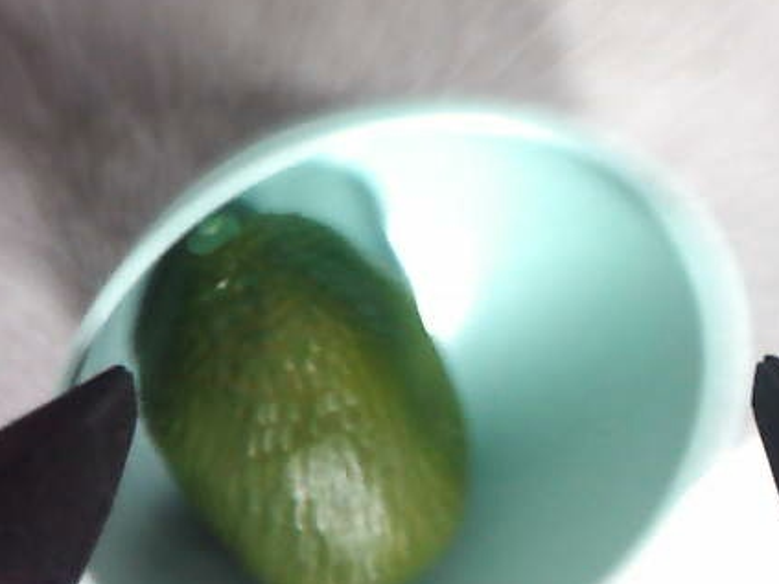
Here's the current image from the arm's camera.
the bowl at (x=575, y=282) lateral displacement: 3 centimetres to the right.
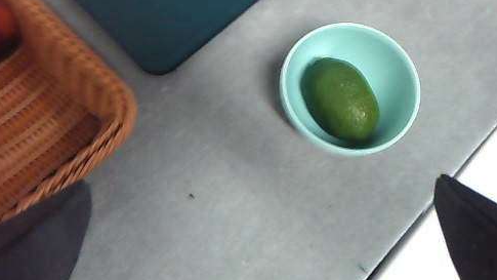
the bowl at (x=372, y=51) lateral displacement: 10 centimetres to the right.
